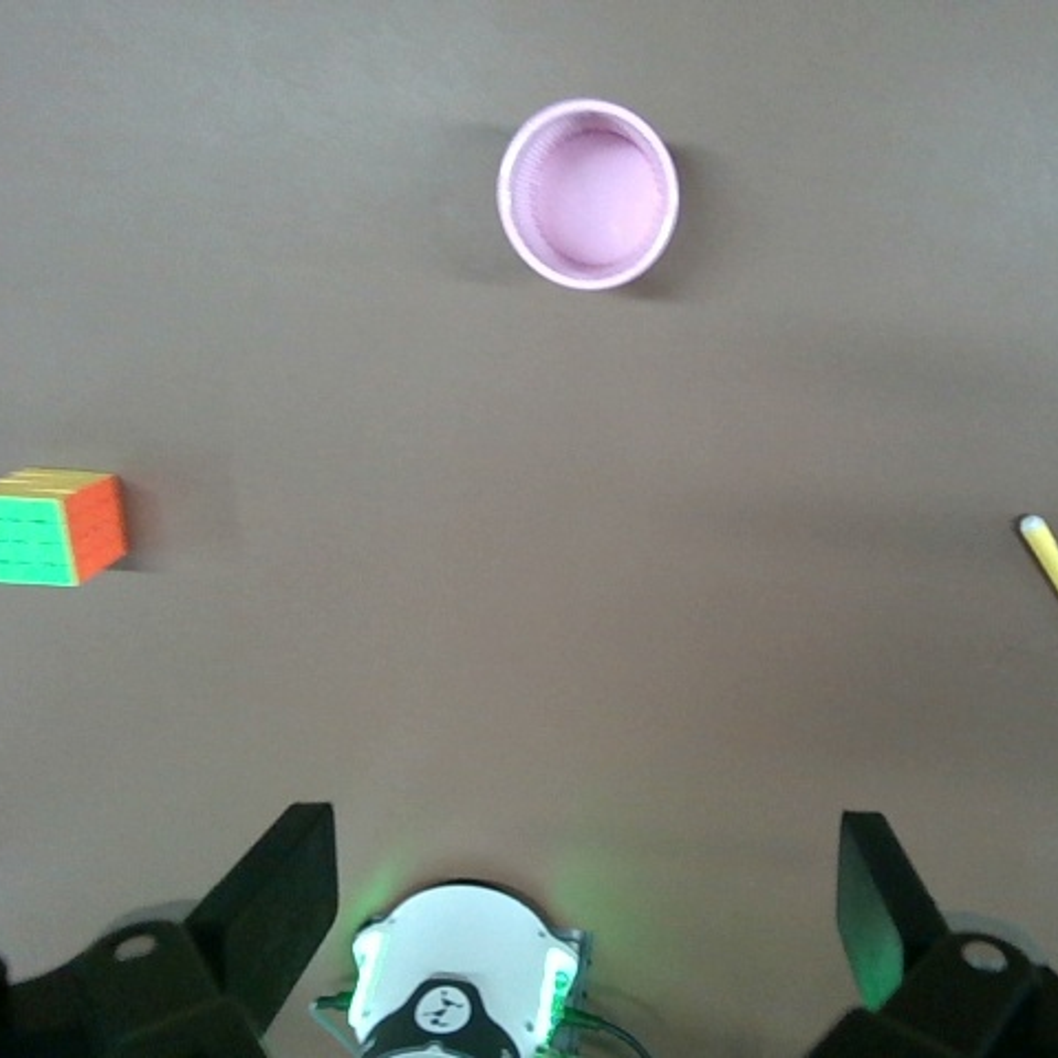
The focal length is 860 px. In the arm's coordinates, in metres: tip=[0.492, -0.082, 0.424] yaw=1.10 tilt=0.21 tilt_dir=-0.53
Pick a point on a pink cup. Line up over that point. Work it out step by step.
Pink cup: at (587, 181)
Spot straight below the gripper: (633, 443)
Error right in the picture: about -0.023 m
Error up in the picture: about 0.162 m
Picture right, in the arm's axes = (cos(yaw), sin(yaw)) = (cos(1.10), sin(1.10)) = (0.454, 0.891)
Picture up, in the arm's axes = (-sin(yaw), cos(yaw)) = (-0.891, 0.454)
Move = error right * picture right + error up * picture up = -0.023 * (0.454, 0.891) + 0.162 * (-0.891, 0.454) = (-0.155, 0.053) m
New position = tip + move = (0.492, -0.082) + (-0.155, 0.053) = (0.337, -0.029) m
Length of the move = sqrt((-0.155)^2 + 0.053^2) = 0.164 m
Lined up before the move (within 0.02 m)? 0.164 >= 0.02, so no
